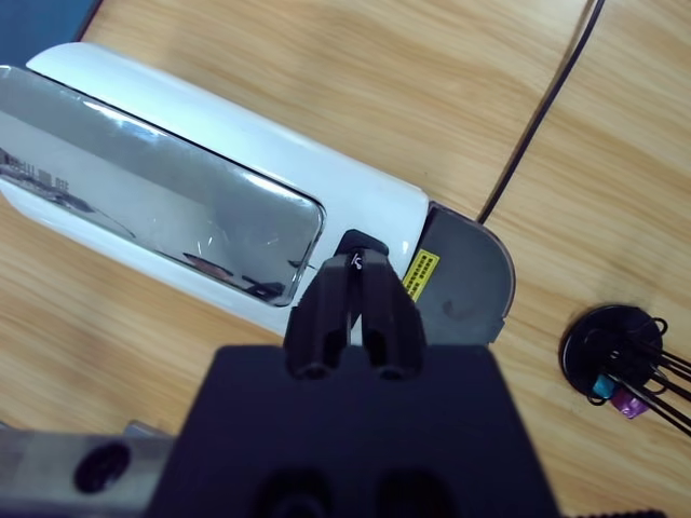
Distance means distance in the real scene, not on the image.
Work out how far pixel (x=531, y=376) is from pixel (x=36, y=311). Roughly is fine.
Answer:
Around 60 centimetres.
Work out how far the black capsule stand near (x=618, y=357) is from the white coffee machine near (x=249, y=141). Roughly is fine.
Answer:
Around 41 centimetres.
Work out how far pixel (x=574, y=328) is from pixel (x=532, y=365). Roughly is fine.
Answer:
Around 6 centimetres.
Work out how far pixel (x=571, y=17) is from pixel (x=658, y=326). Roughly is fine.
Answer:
Around 33 centimetres.
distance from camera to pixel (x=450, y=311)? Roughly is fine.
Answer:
Around 19 centimetres.
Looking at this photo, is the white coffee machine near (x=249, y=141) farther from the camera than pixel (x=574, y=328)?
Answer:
No.
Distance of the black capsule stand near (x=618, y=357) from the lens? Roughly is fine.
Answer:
Somewhere near 34 centimetres.
